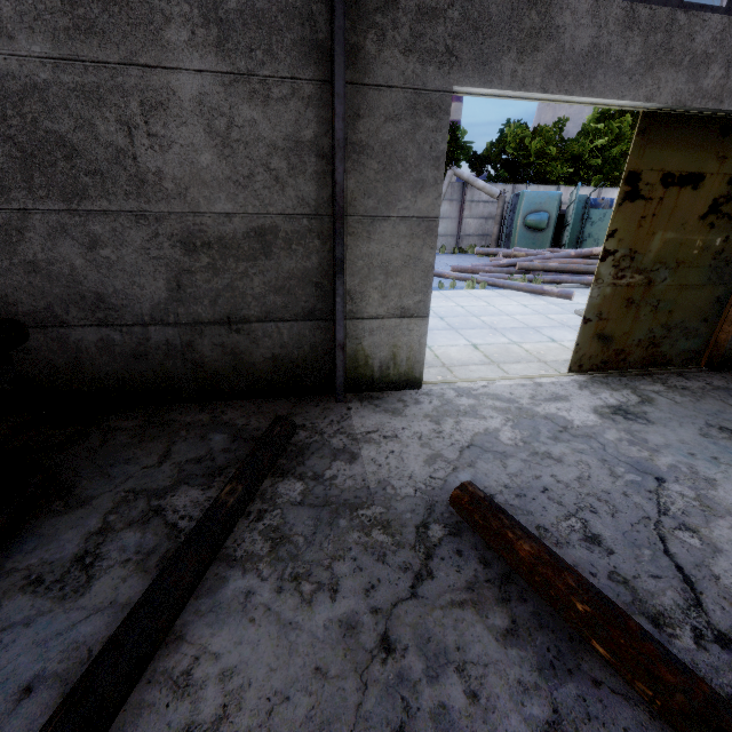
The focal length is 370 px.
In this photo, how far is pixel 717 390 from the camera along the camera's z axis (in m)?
6.04

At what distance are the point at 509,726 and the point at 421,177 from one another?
499cm

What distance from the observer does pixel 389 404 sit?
210 inches

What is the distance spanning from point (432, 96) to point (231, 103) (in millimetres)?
2219

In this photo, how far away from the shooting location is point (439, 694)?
7.30 ft

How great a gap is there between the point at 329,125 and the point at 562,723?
5.39 m

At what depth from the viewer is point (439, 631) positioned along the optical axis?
2549mm

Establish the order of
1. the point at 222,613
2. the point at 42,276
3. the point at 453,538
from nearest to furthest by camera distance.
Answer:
the point at 222,613
the point at 453,538
the point at 42,276

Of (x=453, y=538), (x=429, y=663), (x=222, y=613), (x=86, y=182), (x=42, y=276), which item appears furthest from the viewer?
(x=42, y=276)

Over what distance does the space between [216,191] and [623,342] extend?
6751 millimetres

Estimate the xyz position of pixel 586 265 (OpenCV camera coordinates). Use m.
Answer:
(8.50, -3.86, 14.13)

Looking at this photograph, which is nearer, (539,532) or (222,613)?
(222,613)

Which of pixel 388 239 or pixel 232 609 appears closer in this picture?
pixel 232 609

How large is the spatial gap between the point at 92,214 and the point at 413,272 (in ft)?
12.5

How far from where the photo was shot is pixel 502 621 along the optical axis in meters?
2.62

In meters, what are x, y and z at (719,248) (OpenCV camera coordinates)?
(5.72, -1.89, 5.91)

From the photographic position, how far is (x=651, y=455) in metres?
4.41

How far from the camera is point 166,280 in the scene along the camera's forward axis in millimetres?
4480

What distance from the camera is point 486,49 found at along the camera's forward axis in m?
4.06

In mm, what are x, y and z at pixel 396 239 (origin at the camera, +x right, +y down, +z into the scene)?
(393, -1640, 4750)

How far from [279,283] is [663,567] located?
483cm

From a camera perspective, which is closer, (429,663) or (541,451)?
(429,663)

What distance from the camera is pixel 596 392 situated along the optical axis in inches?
230
